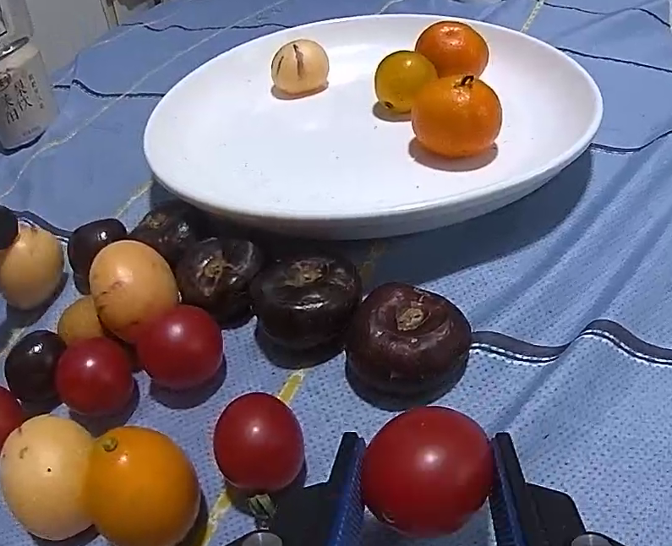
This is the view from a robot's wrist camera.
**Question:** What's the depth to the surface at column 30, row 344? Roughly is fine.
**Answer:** Approx. 18 cm

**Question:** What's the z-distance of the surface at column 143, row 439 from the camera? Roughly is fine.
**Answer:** Approx. 14 cm

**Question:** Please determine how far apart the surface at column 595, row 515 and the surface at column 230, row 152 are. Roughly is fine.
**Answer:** Approx. 26 cm

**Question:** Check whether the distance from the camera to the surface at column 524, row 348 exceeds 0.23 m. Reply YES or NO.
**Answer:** NO

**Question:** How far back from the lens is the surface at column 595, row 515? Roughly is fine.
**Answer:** Approx. 13 cm

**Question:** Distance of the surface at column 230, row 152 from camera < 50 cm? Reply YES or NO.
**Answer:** YES

